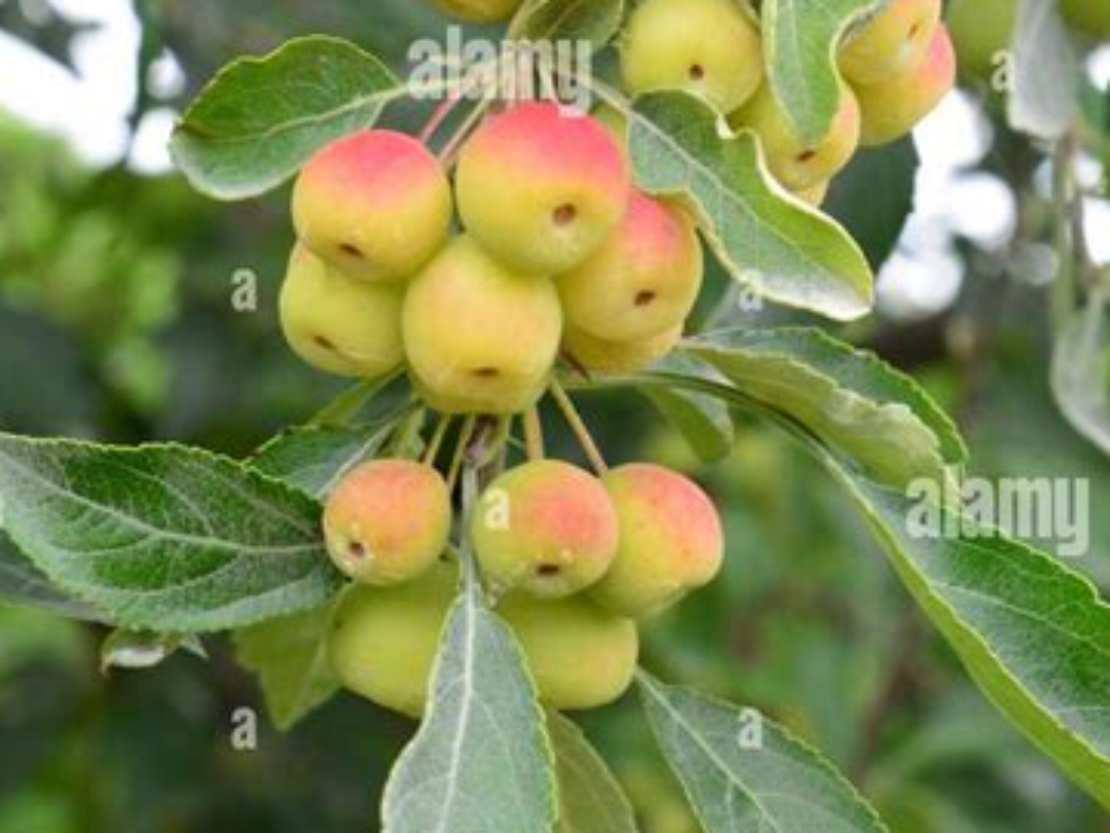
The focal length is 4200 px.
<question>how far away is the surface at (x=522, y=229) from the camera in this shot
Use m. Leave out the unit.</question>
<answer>0.565</answer>
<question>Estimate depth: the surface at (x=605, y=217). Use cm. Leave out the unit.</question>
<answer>56.8</answer>
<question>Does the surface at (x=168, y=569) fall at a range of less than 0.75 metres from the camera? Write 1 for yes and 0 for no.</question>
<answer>1</answer>
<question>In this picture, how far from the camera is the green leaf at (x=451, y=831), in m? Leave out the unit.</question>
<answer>0.558</answer>
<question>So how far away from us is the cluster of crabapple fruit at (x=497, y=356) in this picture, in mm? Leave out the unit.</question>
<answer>570</answer>
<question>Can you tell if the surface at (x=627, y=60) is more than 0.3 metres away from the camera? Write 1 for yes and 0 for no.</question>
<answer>1</answer>
